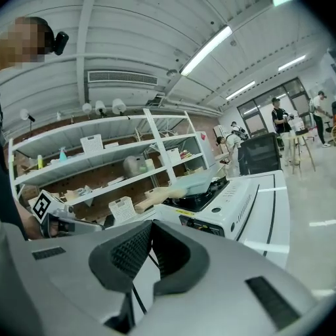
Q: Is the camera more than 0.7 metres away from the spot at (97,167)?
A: Yes
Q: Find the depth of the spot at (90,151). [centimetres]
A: About 93.6 centimetres
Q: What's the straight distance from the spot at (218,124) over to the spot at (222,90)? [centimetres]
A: About 212.4 centimetres
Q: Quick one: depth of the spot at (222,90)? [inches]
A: About 111.6 inches
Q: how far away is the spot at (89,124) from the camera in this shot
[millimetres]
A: About 910 millimetres
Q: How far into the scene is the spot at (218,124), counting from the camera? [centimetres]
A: About 478.7 centimetres
